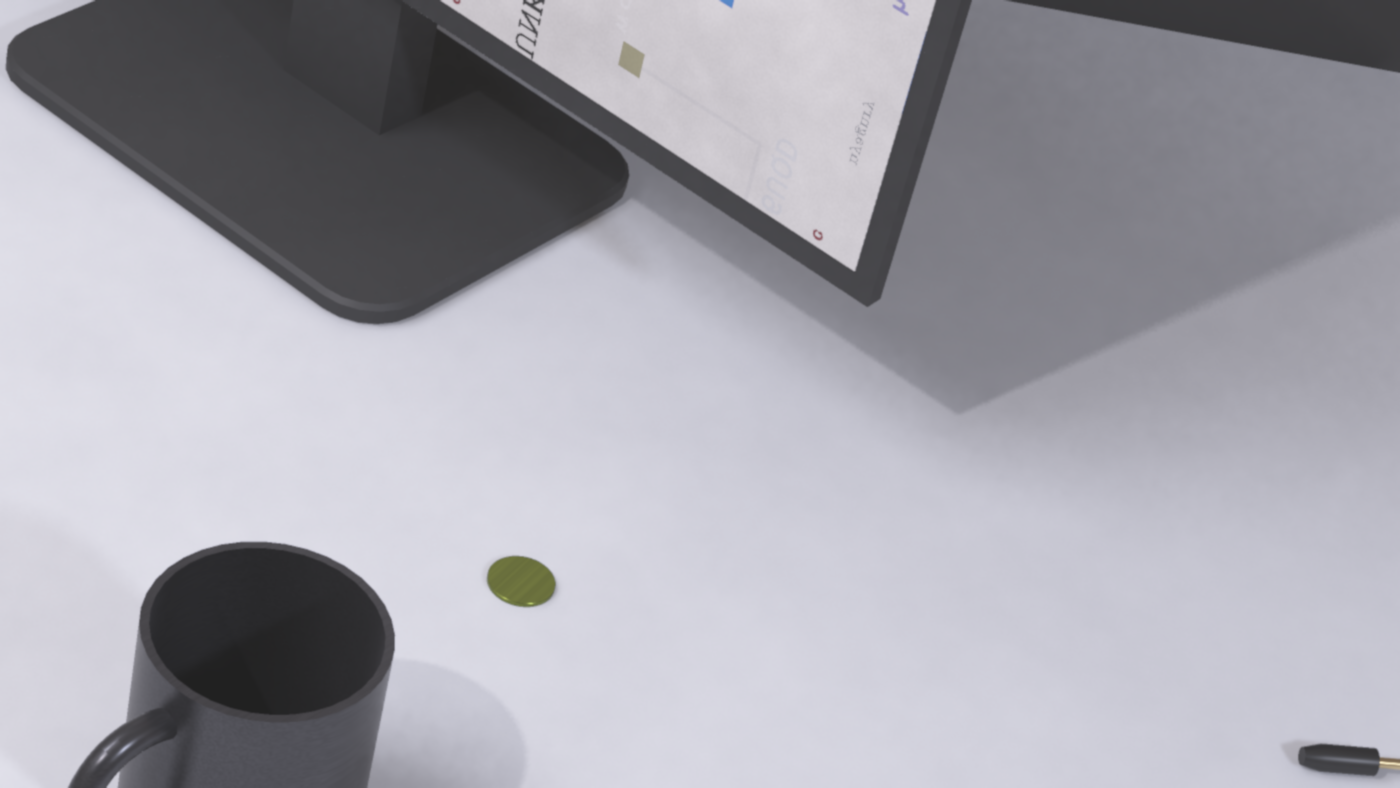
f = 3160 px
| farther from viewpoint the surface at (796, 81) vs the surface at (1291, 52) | The surface at (1291, 52). |
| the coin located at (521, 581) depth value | 1.11 meters. |
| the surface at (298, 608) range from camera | 0.99 meters. |
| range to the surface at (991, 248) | 1.33 meters. |
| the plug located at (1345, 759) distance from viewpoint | 1.12 meters. |
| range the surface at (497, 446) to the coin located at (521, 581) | 0.07 meters. |
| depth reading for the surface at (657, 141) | 1.17 meters. |
